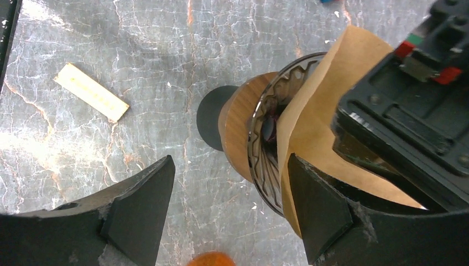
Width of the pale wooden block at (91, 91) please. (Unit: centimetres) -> 2.5 cm.
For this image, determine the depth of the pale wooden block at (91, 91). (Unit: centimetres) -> 26.3 cm.
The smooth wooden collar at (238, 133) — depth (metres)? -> 0.191 m.
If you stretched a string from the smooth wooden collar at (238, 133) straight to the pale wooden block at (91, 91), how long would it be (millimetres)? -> 182 mm.
